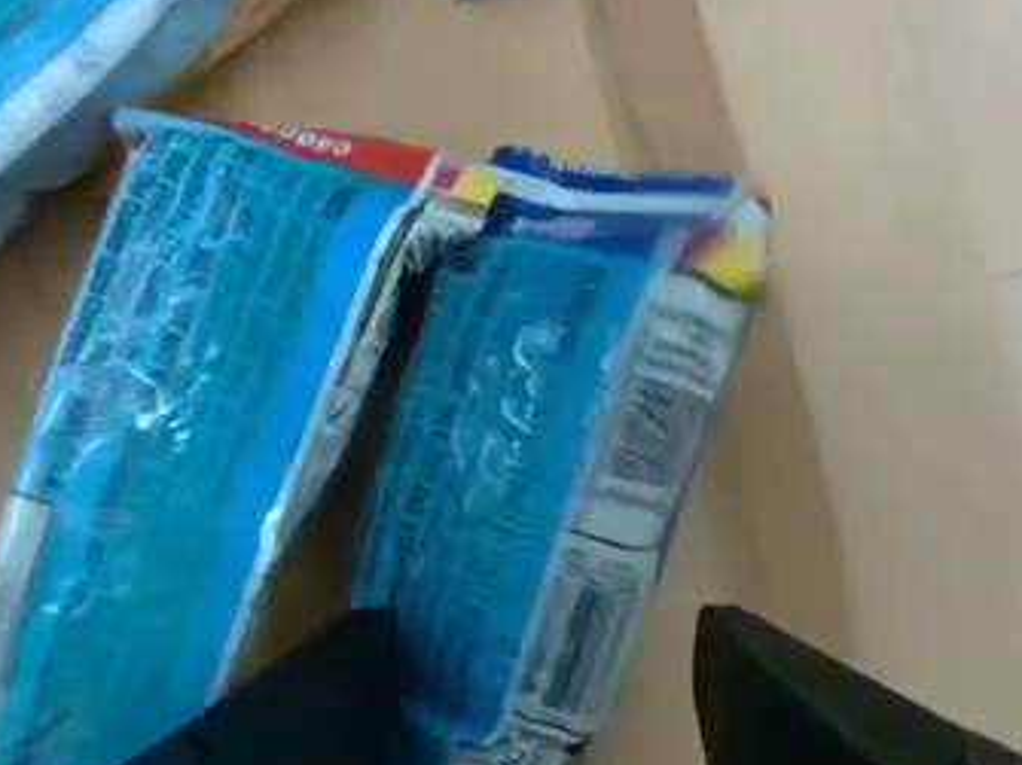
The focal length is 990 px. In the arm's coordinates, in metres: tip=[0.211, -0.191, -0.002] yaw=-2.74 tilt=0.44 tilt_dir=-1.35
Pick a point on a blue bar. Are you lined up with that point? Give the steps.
Blue bar: at (559, 507)
Going straight down, the gripper lands at: (546, 658)
Error right in the picture ≈ -0.001 m
Error up in the picture ≈ 0.016 m
Picture right, in the arm's axes = (cos(yaw), sin(yaw)) = (cos(-2.74), sin(-2.74)) = (-0.920, -0.391)
Picture up, in the arm's axes = (-sin(yaw), cos(yaw)) = (0.391, -0.920)
Move = error right × picture right + error up × picture up = -0.001 × (-0.920, -0.391) + 0.016 × (0.391, -0.920) = (0.007, -0.014) m
New position = tip + move = (0.211, -0.191) + (0.007, -0.014) = (0.218, -0.205) m
Distance to move = √(0.007² + (-0.014)²) = 0.016 m
Lined up (within 0.02 m)? 0.016 < 0.02, so yes
